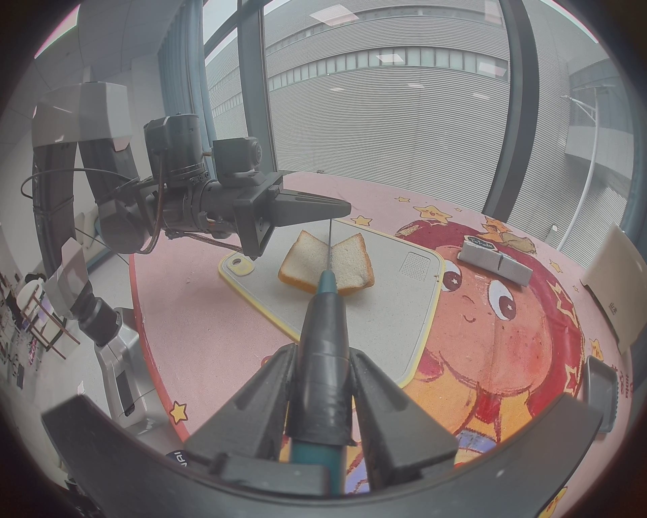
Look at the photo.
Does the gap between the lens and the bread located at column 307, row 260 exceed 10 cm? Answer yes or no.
Yes
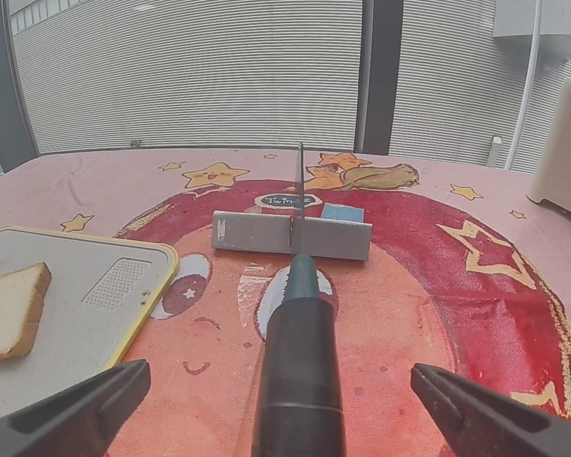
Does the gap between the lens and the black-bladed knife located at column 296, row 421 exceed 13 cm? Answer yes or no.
No
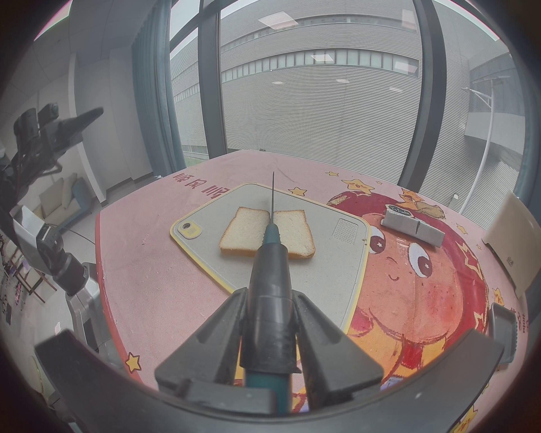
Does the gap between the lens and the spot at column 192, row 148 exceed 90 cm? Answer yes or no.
Yes
